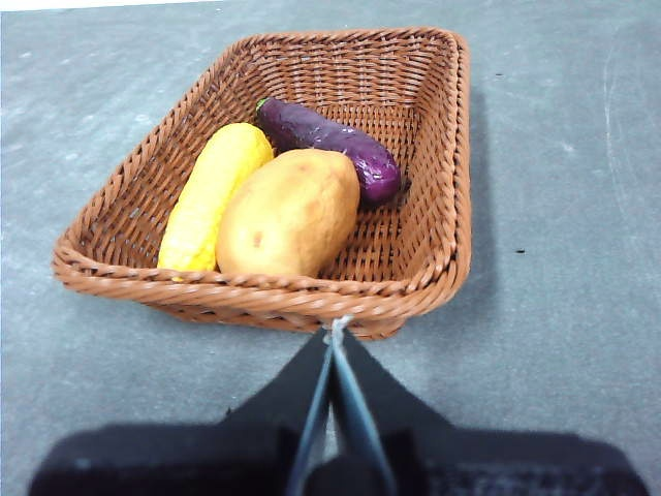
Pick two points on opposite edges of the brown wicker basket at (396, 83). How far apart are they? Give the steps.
Real size ≈ 19.0 cm
Edge pixels: (107, 182), (468, 182)
Size in the image = 468 − 107 = 361 px
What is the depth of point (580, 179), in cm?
32.0
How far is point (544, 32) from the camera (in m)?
0.500
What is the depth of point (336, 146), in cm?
27.8
